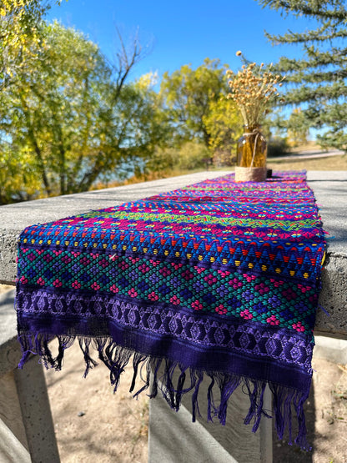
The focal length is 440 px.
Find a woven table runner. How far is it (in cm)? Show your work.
Pixel: (186, 292)
Endpoints: (18, 284), (316, 299)
Size in the image = √((316 - 18)² + (299 - 284)²) = 298 px
Real size ≈ 35.0 cm
Depth = focal length × real size / size in the image = 440 × 35.0 / 298 = 51.7 cm
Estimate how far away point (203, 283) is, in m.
0.493
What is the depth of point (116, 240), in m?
0.532
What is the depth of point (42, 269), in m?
0.565
